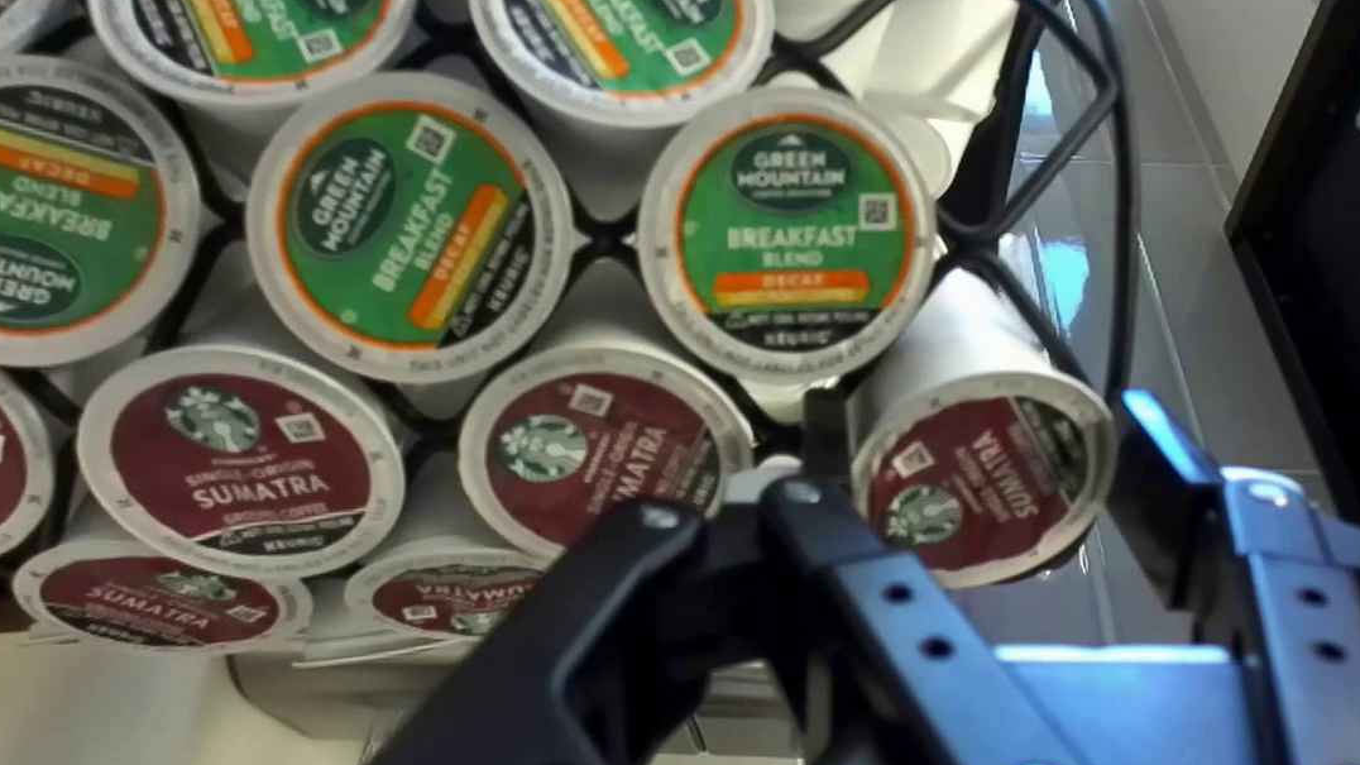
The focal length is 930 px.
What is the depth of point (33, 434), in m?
0.158
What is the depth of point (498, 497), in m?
0.163
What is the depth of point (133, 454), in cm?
15.6
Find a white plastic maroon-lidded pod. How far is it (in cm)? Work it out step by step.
Position in the image: (985, 452)
Endpoints: (878, 365), (1086, 530)
Apparent size = √((1086 − 878)² + (530 − 365)²) = 265 px
Physical size ≈ 4.7 cm
Distance = focal length × physical size ÷ apparent size = 930 × 4.7 ÷ 265 = 16.5 cm
